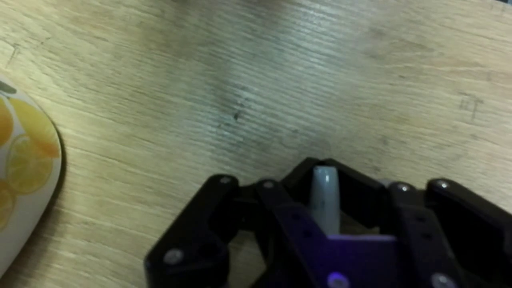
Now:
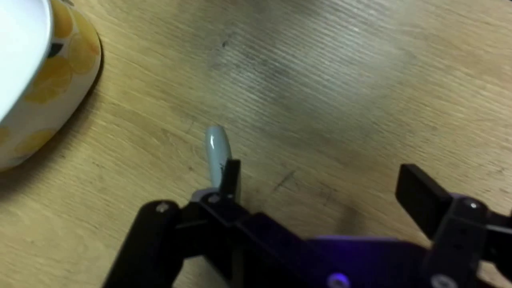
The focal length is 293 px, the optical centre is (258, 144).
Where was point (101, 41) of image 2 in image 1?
[60, 134]
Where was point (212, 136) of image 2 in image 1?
hidden
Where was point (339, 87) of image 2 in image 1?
[399, 152]
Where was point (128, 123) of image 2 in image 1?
[110, 249]
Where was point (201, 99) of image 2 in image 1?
hidden
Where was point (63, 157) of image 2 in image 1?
out of view
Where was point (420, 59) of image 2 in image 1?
[489, 103]
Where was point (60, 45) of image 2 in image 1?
out of view
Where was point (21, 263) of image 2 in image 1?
out of view
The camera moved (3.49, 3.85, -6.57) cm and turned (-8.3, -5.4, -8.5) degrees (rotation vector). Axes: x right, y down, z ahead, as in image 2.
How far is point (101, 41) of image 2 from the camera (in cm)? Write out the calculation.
Match in image 1: (60, 134)
Lens distortion: small
Without the rotation = (60, 134) rotated by (8.3, 5.4, 8.5) degrees = (101, 66)
Disparity in y = 66 − 41 = 25 px
Pixels from centre = 66 − 144 = -78 px
Depth = (focal length × move down − pixels from centre × move ahead) ÷ disparity = (293 × 3.85 − (-78) × (-6.57)) ÷ 25 = (1128.05 − 512.46) ÷ 25 = 615.59 ÷ 25 = 24.6 cm
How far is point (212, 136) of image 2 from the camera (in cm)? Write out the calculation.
Match in image 1: hidden, so can't triangulate
Depth by eye ≈ 22.9 cm
